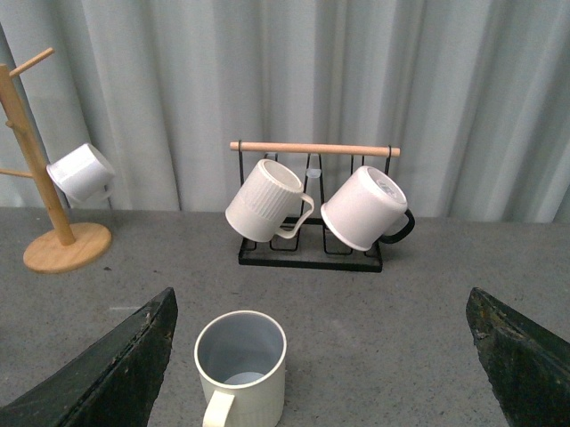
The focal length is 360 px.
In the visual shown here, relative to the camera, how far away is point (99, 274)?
53.8 centimetres

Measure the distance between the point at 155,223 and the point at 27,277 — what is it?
213 millimetres

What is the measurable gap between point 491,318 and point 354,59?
579mm

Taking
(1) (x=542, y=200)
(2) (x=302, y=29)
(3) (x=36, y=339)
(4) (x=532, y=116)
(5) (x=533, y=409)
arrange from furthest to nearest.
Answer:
(1) (x=542, y=200)
(4) (x=532, y=116)
(2) (x=302, y=29)
(3) (x=36, y=339)
(5) (x=533, y=409)

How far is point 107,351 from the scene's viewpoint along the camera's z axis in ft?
0.235

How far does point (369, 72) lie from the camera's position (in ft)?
1.904

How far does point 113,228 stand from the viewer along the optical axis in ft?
2.127

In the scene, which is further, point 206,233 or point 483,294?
point 206,233

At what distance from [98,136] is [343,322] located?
0.540m

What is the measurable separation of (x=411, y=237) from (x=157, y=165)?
47.7 centimetres

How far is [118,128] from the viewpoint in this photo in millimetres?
603

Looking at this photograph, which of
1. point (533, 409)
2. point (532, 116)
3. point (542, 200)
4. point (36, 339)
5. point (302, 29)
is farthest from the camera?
point (542, 200)

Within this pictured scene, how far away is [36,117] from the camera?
591 mm

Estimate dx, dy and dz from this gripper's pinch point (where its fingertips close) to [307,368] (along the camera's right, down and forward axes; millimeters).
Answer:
(17, 149, 300)

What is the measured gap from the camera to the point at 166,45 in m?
0.558

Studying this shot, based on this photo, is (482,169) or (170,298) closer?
(170,298)

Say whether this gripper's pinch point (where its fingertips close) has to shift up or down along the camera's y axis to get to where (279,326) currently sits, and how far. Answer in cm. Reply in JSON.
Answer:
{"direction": "down", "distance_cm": 7.9}

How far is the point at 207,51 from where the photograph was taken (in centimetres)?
54.3

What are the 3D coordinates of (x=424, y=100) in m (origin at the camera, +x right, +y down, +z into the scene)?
(0.241, -0.203, 0.613)

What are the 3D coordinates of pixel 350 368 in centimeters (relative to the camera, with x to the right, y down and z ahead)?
(7.3, 17.1, 40.0)

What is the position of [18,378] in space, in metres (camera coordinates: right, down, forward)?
(-0.295, 0.178, 0.388)

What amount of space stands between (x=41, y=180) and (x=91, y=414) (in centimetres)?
56.5

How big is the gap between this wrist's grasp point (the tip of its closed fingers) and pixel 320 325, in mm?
374

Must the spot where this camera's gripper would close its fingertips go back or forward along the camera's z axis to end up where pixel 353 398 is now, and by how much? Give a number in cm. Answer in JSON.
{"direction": "forward", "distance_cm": 26.9}

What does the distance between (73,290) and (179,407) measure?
0.857 feet

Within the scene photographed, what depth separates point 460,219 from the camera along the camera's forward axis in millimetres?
685

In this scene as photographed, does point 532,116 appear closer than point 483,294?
No
